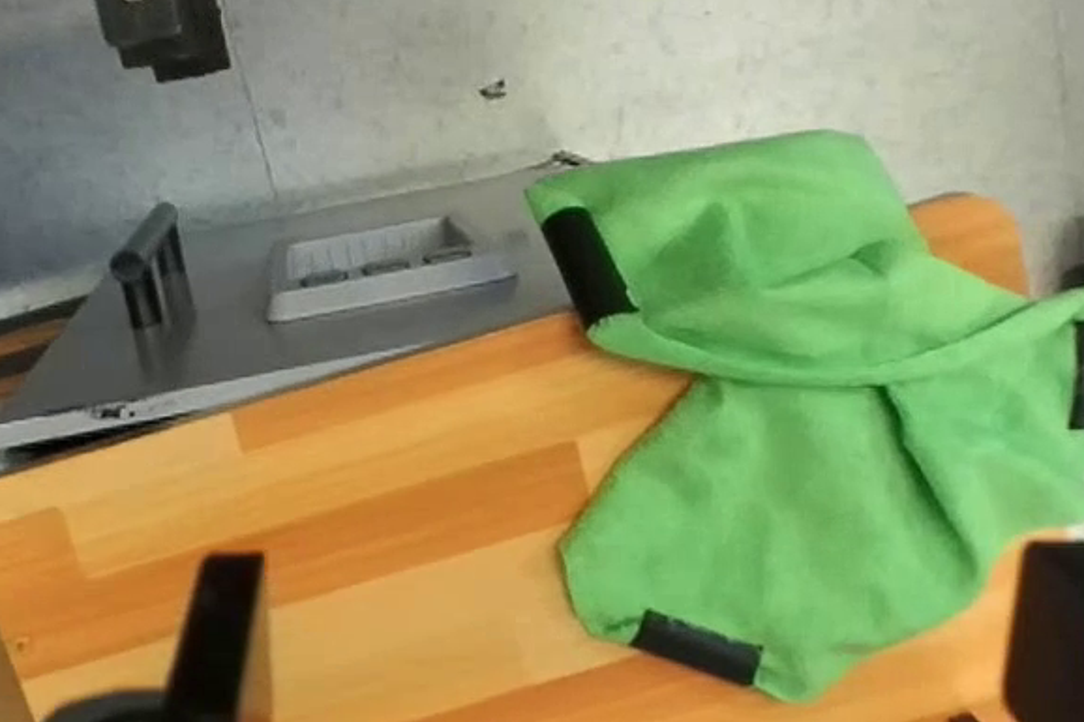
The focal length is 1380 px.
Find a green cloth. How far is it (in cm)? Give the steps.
Position in the image: (829, 424)
Edge pixels: (829, 133), (877, 652)
Apparent span = sqrt((877 - 829)**2 + (652 - 133)**2) = 521 px
Physical span ~ 19.3 cm
Distance from the camera = focal length * physical span / apparent span = 1380 * 19.3 / 521 = 51.1 cm
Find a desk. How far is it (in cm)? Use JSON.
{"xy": [434, 651], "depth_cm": 52.7}
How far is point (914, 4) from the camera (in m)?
1.068
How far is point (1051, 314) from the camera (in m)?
0.506
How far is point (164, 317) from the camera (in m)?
0.662
